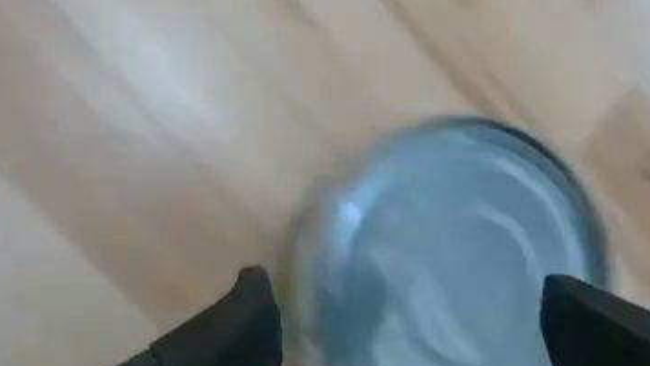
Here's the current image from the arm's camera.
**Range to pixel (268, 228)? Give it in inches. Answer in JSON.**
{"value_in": 5.9}

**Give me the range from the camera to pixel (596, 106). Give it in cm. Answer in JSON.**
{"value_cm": 19.6}

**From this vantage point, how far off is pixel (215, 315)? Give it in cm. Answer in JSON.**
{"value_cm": 8.6}

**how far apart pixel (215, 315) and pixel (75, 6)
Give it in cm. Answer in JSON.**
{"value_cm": 9.1}

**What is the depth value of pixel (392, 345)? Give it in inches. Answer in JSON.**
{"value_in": 5.5}

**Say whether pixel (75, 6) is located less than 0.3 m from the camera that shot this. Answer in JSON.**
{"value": true}

